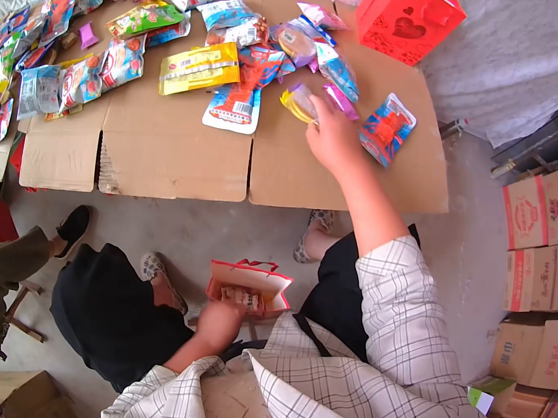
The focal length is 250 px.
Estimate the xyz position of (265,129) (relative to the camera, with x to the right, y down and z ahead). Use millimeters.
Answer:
(-23, -144, 442)

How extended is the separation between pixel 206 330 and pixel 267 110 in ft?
1.372

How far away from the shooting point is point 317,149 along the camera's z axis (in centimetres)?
40.0

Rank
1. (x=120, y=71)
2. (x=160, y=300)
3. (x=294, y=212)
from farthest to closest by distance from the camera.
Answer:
(x=294, y=212), (x=160, y=300), (x=120, y=71)

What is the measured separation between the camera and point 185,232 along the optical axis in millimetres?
835

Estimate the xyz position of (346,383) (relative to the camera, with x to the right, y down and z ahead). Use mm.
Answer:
(83, 208, 241)

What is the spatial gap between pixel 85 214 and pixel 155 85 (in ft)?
2.152

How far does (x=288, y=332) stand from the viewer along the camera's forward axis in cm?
42.2

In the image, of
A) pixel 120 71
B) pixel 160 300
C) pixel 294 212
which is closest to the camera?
pixel 120 71

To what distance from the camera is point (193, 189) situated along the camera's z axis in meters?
0.406

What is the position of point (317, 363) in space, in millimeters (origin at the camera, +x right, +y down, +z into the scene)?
(52, 200, 280)

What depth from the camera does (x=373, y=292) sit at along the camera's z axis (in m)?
0.334

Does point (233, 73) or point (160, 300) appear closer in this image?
point (233, 73)

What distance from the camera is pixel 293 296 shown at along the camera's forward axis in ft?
2.881

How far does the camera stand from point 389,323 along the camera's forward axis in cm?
28.3

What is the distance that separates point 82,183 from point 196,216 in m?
0.500

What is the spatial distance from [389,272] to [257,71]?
0.413 metres

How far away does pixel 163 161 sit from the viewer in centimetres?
39.7

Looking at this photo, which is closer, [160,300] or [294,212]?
[160,300]

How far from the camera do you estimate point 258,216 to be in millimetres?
898

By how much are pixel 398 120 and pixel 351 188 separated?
29.3 centimetres

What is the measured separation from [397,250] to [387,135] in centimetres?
30.0
